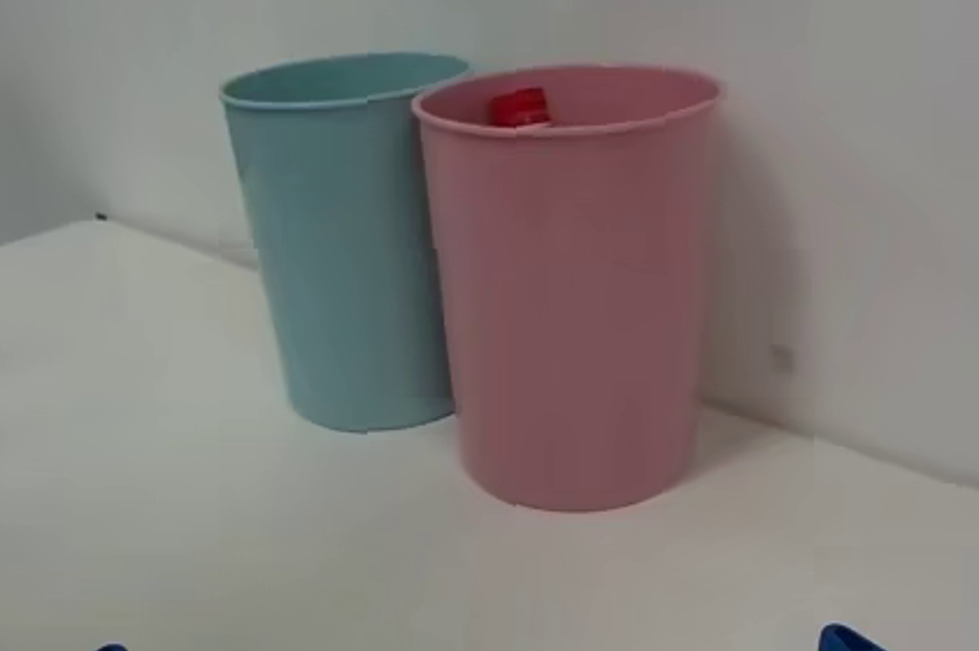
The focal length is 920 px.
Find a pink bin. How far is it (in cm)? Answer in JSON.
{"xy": [573, 291], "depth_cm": 46.3}
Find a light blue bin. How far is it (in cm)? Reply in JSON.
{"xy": [333, 182], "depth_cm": 53.7}
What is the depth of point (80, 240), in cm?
104.4
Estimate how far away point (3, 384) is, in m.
0.738
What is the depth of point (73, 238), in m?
1.054
